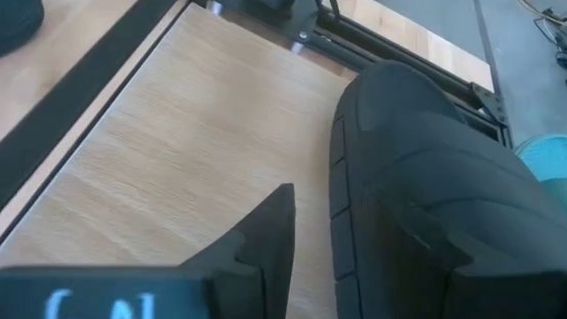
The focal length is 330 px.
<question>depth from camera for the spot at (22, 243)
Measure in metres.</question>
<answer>0.231</answer>
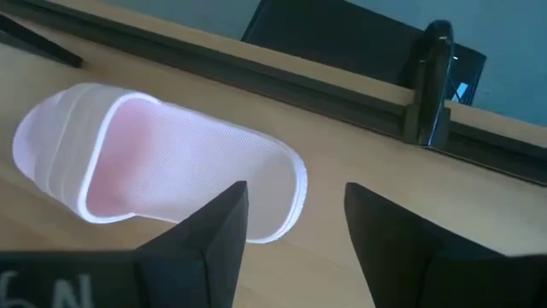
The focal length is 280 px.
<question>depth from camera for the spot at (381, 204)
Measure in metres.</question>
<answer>0.086</answer>
